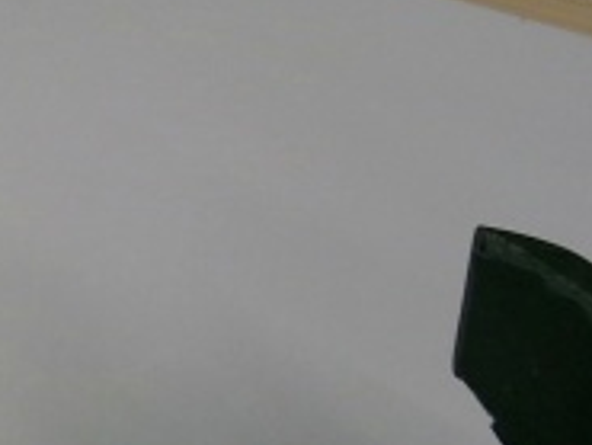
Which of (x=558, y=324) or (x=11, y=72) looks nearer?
(x=558, y=324)

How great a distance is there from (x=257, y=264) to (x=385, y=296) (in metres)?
0.044

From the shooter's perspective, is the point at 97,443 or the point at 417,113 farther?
the point at 417,113

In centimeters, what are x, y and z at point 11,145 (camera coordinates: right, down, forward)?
(-11.9, -3.2, 27.6)

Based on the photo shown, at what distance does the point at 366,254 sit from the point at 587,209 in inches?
3.55

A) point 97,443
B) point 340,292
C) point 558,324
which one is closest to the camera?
point 558,324

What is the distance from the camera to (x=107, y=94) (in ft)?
1.012

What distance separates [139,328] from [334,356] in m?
0.062

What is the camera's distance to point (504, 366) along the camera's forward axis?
0.099 m

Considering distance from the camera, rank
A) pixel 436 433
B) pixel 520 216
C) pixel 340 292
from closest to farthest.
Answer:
1. pixel 436 433
2. pixel 340 292
3. pixel 520 216

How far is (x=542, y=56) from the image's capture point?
370 mm

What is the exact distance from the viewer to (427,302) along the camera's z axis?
24.8 centimetres

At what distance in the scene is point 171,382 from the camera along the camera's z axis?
8.28 inches

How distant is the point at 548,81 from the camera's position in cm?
35.3

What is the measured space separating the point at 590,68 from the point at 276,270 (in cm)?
20.5

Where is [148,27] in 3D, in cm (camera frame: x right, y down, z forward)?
(-7.6, -10.2, 35.4)

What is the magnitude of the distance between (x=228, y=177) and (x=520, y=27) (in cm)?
19.4

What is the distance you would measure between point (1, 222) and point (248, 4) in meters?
0.197

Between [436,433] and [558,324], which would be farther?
[436,433]

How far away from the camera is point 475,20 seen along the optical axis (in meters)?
0.389

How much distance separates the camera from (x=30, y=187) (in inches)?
10.25

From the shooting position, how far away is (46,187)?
26.2 cm

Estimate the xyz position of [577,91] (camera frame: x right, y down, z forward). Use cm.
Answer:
(12.4, -6.0, 34.9)
